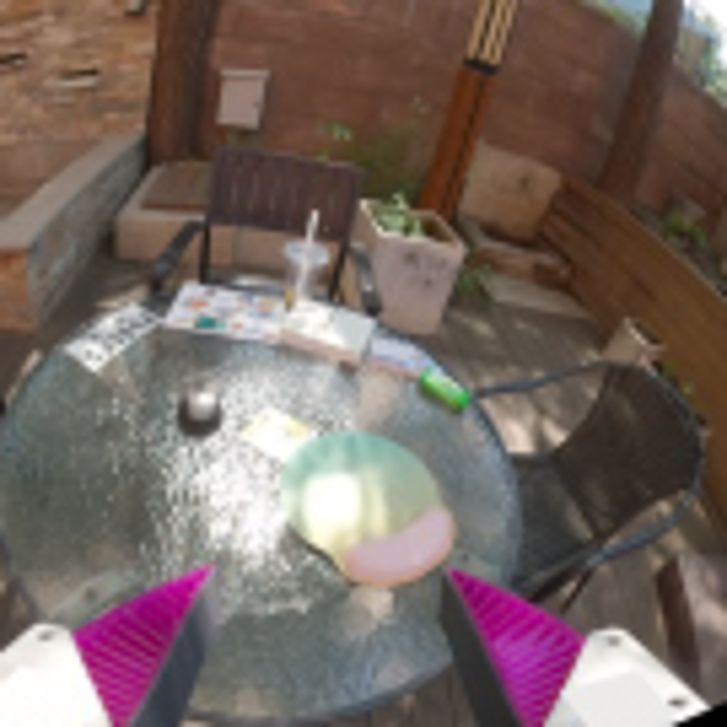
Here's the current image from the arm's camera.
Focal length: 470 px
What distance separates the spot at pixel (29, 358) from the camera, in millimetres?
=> 1552mm
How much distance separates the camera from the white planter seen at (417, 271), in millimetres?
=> 2141mm
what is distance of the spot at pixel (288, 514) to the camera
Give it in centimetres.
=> 55.7cm
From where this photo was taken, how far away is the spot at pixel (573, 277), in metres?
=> 3.436m
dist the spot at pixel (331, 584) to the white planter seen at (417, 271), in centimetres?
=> 180.0cm
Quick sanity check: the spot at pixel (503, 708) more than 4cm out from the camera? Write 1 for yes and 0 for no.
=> 1
